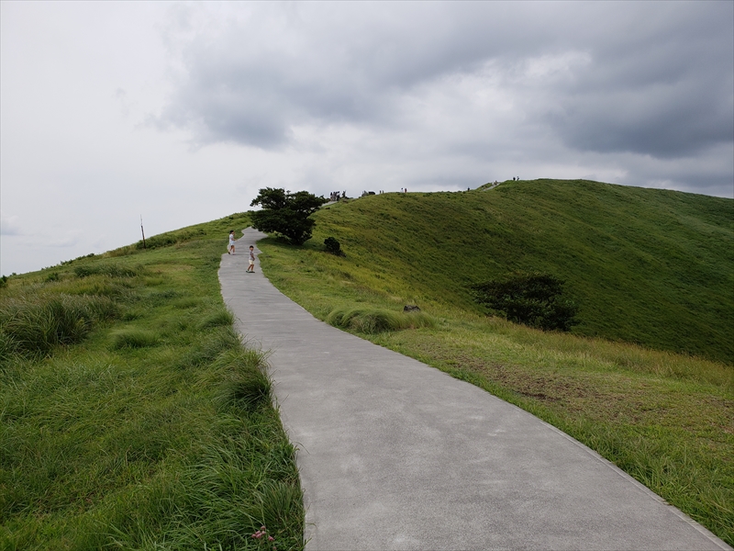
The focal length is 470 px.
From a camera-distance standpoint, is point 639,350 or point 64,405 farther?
point 639,350

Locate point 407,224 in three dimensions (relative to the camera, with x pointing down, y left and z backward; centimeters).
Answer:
(-565, -453, -5178)

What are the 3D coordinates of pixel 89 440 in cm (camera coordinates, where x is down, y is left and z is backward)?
(199, 335, -564)

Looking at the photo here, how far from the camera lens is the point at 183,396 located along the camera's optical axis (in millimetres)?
6336

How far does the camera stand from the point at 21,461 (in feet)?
16.9

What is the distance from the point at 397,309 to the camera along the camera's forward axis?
14.7 meters

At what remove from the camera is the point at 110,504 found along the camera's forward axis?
4.11 metres

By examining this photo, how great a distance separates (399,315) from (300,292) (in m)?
6.51

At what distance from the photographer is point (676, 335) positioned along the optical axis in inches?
1453

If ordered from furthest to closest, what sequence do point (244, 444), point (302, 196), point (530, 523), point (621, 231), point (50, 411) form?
point (621, 231), point (302, 196), point (50, 411), point (244, 444), point (530, 523)

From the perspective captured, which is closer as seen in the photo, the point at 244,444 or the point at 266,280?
the point at 244,444

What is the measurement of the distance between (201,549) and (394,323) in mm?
7846

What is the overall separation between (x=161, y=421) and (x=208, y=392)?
27.4 inches

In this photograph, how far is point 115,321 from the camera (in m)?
11.6

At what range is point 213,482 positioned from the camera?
12.2ft

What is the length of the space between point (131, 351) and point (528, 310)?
72.7ft

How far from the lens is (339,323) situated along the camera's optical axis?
11.0 meters

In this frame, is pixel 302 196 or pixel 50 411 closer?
pixel 50 411

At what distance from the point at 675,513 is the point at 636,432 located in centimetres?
169

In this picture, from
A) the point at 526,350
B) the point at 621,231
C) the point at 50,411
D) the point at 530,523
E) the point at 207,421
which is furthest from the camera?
the point at 621,231

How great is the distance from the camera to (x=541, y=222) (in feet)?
206

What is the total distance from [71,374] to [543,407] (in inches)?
280

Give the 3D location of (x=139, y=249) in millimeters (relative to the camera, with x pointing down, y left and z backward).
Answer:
(-1905, 16609, -34000)
